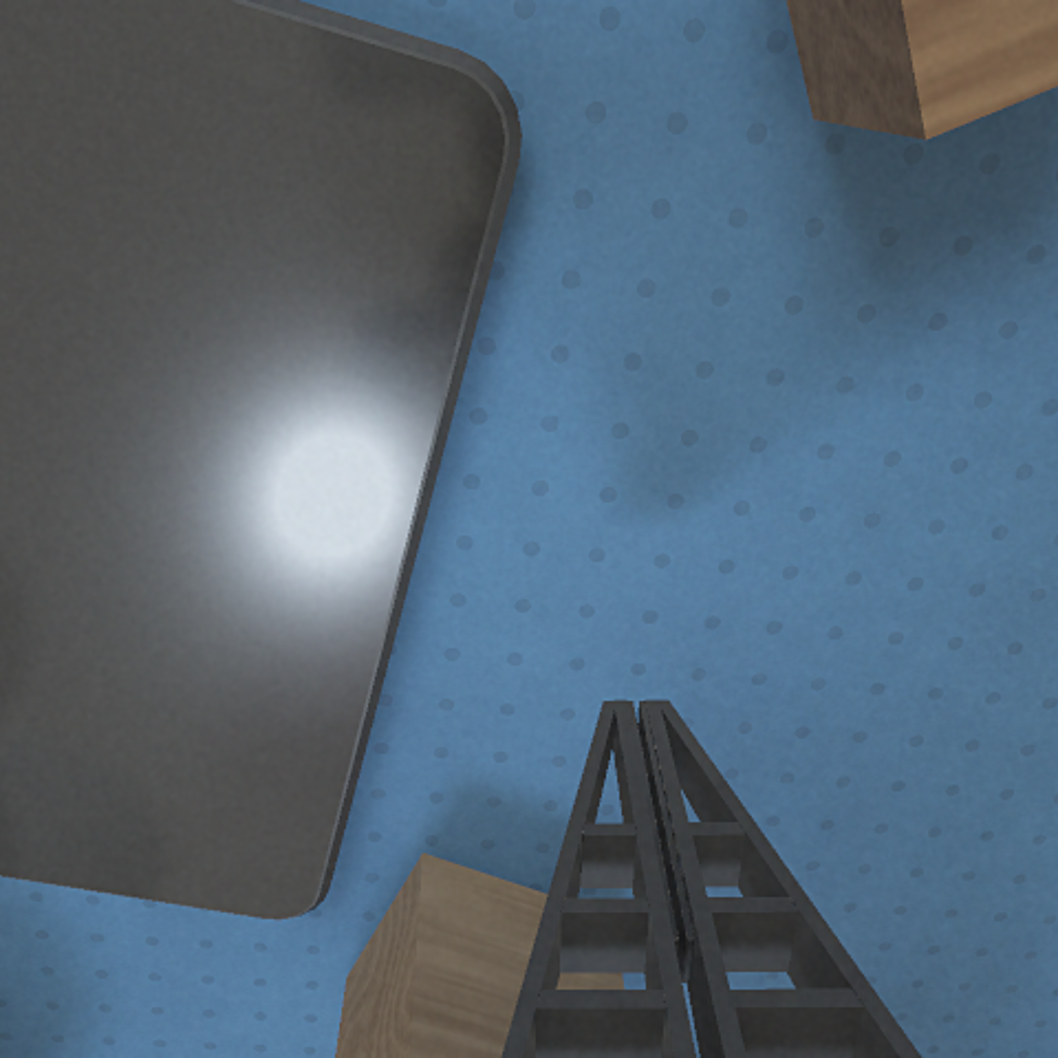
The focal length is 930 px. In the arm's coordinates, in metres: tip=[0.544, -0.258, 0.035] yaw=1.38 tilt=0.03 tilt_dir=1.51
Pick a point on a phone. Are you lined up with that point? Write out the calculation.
Phone: at (175, 422)
Spot straight below the gripper: (602, 584)
Offset right in the picture ≈ -0.057 m
Offset up in the picture ≈ 0.031 m
Picture right, in the arm's axes = (cos(yaw), sin(yaw)) = (cos(1.38), sin(1.38)) = (0.190, 0.982)
Picture up, in the arm's axes = (-sin(yaw), cos(yaw)) = (-0.982, 0.190)
Move = offset right × picture right + offset up × picture up = -0.057 × (0.190, 0.982) + 0.031 × (-0.982, 0.190) = (-0.041, -0.050) m
Target = tip + move = (0.544, -0.258) + (-0.041, -0.050) = (0.503, -0.308) m
Length of the move = √((-0.041)² + (-0.050)²) = 0.065 m
Lined up (within 0.02 m)? 0.065 ≥ 0.02, so no
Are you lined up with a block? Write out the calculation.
Block: at (446, 968)
Spot straight below the gripper: (602, 584)
Offset right in the picture ≈ -0.025 m
Offset up in the picture ≈ -0.056 m
Picture right, in the arm's axes = (cos(yaw), sin(yaw)) = (cos(1.38), sin(1.38)) = (0.190, 0.982)
Picture up, in the arm's axes = (-sin(yaw), cos(yaw)) = (-0.982, 0.190)
Move = offset right × picture right + offset up × picture up = -0.025 × (0.190, 0.982) + (-0.056) × (-0.982, 0.190) = (0.050, -0.035) m
Target = tip + move = (0.544, -0.258) + (0.050, -0.035) = (0.594, -0.293) m
Length of the move = √(0.050² + (-0.035)²) = 0.061 m
Lined up (within 0.02 m)? 0.061 ≥ 0.02, so no
